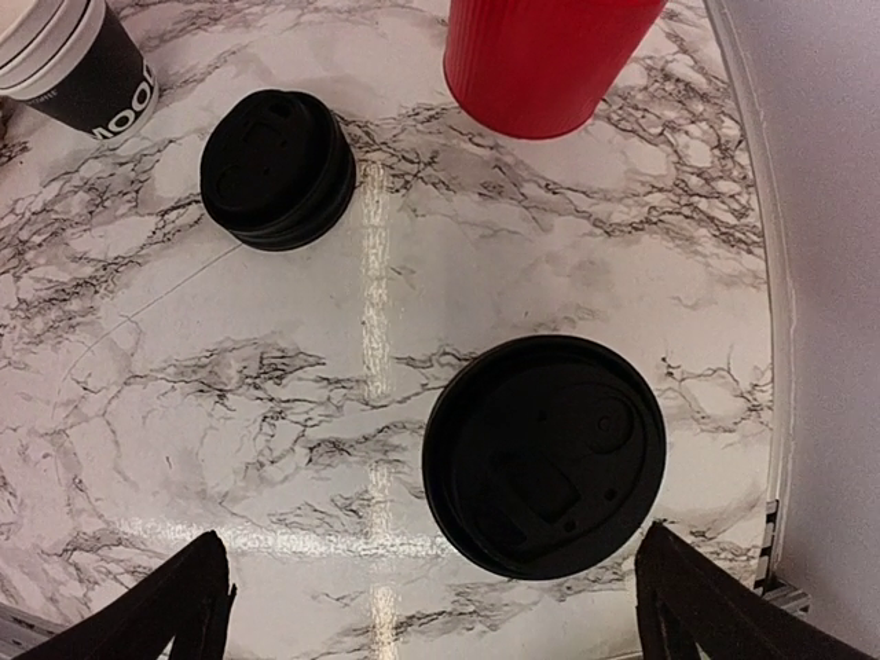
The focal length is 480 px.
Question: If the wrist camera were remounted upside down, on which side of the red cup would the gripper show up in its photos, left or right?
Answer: right

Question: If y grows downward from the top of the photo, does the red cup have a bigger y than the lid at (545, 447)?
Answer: no

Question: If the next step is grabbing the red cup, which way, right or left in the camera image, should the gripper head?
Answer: right

